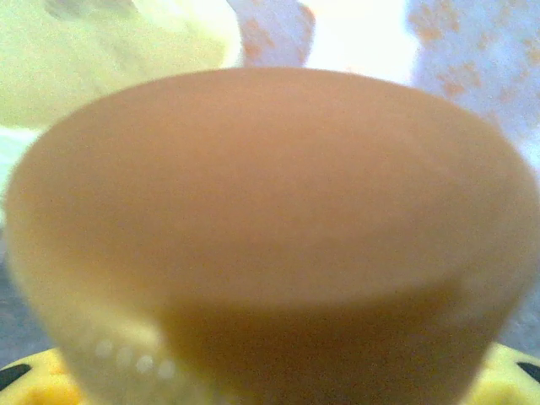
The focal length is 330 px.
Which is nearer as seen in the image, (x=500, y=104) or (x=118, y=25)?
(x=118, y=25)

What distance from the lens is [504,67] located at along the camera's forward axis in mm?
424

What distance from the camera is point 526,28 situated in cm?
38.6

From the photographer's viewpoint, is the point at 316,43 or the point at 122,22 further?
the point at 316,43

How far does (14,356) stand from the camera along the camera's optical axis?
1.237 feet

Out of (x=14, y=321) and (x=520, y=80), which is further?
(x=520, y=80)

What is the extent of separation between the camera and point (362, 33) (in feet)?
1.35

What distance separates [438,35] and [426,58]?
0.03 meters

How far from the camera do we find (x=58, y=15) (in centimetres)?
35.5

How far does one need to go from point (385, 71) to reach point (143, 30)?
1.022 feet

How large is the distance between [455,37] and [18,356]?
640 mm

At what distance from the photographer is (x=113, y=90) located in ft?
1.41

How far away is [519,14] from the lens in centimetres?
37.6

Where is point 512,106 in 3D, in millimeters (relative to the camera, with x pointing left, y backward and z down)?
(-349, -465, -137)

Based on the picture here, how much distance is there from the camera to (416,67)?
1.436ft

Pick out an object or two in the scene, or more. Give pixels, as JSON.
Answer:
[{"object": "orange bottle", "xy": [270, 211]}]

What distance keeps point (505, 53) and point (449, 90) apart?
7.1 cm

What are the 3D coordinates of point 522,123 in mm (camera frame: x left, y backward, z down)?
(-378, -484, -117)
